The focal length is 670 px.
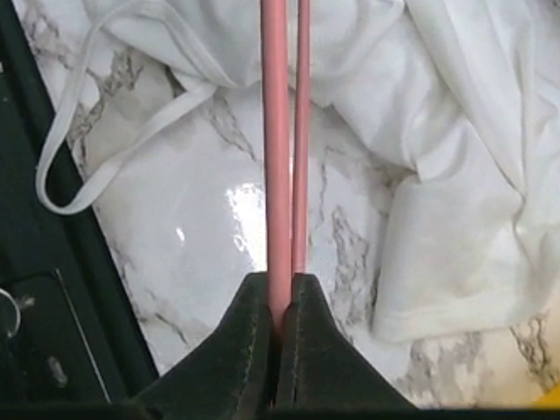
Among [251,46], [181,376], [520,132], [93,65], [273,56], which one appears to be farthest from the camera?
[520,132]

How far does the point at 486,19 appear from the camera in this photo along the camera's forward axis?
1.049ft

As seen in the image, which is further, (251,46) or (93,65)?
(93,65)

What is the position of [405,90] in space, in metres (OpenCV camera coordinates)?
(0.061, -0.058, 0.322)

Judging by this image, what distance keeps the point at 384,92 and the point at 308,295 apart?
0.212m

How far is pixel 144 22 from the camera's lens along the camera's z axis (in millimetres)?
303

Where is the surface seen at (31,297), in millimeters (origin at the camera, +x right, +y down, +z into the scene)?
(-114, 40, 311)

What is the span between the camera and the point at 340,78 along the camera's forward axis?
313 mm

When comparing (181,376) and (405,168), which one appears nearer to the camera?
(181,376)

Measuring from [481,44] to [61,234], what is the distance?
22.0 centimetres

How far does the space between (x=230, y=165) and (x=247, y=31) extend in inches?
2.78

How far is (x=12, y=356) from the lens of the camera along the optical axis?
30.9cm

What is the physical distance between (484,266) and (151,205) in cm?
18.7

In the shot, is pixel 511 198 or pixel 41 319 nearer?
pixel 41 319

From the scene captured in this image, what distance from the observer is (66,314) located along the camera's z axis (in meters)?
0.315

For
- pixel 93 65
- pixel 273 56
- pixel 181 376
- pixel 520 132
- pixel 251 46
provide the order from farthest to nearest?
pixel 520 132, pixel 93 65, pixel 251 46, pixel 273 56, pixel 181 376

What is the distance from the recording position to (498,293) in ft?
1.229

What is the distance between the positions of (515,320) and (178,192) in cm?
20.5

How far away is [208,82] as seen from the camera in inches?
12.73

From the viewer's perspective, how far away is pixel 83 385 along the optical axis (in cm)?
31.6

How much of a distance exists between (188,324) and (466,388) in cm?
16.2

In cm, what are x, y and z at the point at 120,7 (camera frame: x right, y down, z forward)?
(-7.3, -9.3, 30.7)

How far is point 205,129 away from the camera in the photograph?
0.331 meters
